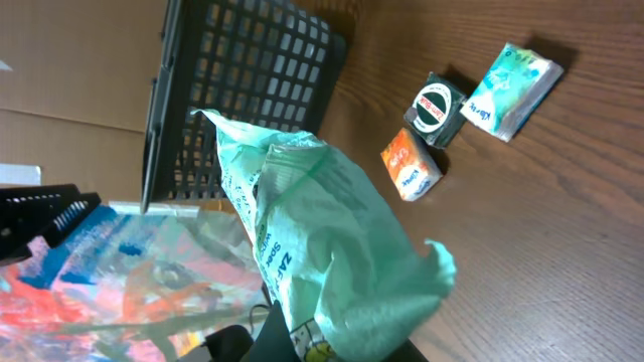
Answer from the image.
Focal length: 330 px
> Could you tell me how far apart pixel column 17, row 259 and pixel column 460, row 32 really are? I need it in cm.
52.3 centimetres
> Report the depth difference of pixel column 44, row 303 with respect to pixel column 460, row 32. I need it in cm.
52.3 centimetres
> Quick one: depth of pixel column 84, row 270? I need it in cm.
90.5 centimetres
